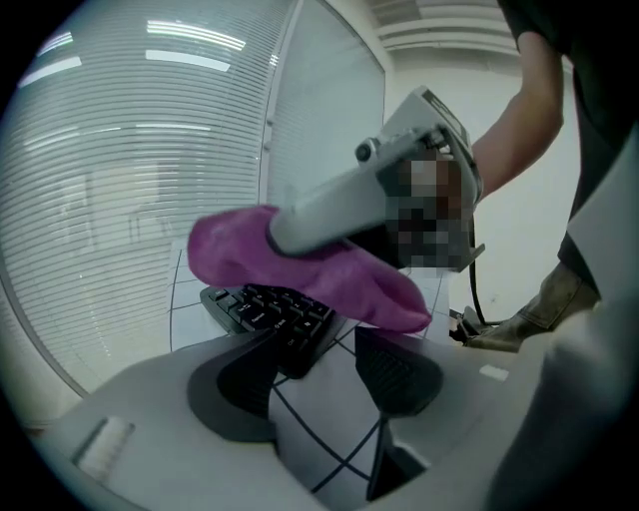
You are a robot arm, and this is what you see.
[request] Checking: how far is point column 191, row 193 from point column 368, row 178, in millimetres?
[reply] 555 millimetres
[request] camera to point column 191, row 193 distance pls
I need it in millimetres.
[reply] 377 millimetres
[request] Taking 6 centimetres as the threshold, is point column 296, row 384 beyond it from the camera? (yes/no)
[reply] yes
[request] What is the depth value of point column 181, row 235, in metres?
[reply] 0.390 metres
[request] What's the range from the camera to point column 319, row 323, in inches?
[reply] 5.1 inches
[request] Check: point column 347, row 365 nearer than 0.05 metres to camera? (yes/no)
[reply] no
